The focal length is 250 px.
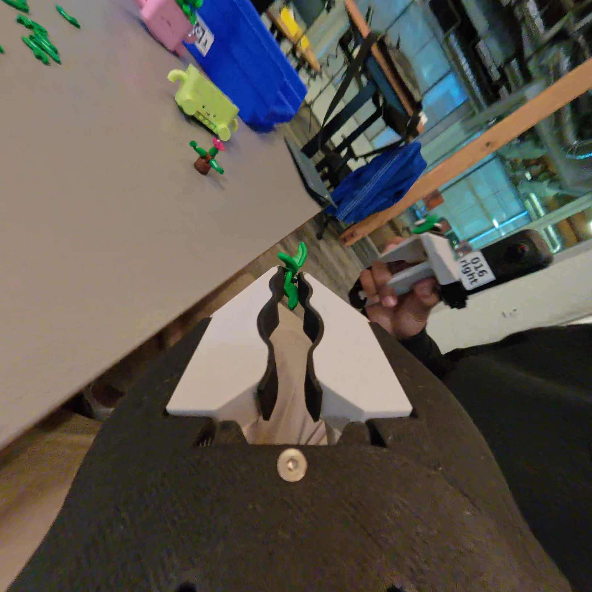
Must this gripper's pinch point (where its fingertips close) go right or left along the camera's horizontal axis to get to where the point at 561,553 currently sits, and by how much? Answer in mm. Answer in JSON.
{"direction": "right", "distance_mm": 170}

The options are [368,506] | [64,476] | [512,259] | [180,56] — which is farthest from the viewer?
[180,56]

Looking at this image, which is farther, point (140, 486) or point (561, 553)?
point (561, 553)

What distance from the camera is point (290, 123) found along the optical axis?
3924 mm

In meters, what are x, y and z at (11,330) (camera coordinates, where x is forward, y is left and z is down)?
(0.109, 0.125, 0.015)

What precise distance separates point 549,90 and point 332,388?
3.23 m

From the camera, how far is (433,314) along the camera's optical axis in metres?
2.94

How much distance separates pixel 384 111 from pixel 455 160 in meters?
0.86

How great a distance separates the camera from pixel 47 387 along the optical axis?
0.11 m

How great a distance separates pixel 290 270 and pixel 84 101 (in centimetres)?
22.6

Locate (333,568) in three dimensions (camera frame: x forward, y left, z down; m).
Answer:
(0.038, -0.006, 0.042)

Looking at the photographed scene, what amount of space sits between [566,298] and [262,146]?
319.9 centimetres

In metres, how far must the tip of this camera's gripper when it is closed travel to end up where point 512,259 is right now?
0.26

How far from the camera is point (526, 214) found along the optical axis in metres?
4.96

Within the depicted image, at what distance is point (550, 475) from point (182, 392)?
0.936 ft

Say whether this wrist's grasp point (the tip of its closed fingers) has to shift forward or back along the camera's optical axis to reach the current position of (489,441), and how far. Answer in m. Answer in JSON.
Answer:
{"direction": "forward", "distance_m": 0.078}

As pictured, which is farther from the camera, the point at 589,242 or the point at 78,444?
the point at 589,242

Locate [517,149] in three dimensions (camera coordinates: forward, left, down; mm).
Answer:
(4328, -3855, -2560)

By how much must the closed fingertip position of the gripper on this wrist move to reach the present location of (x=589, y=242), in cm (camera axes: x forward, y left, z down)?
(205.2, -260.9, -45.8)

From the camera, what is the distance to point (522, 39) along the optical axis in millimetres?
3158

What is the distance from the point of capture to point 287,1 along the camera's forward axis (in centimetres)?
355.1

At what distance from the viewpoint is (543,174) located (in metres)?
4.41

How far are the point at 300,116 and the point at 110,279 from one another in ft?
18.75

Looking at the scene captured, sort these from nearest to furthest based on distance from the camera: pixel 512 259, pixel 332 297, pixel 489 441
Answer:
pixel 332 297
pixel 489 441
pixel 512 259

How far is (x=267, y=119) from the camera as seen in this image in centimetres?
46.1

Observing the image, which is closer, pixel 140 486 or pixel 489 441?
pixel 140 486

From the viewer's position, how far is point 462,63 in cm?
460.8
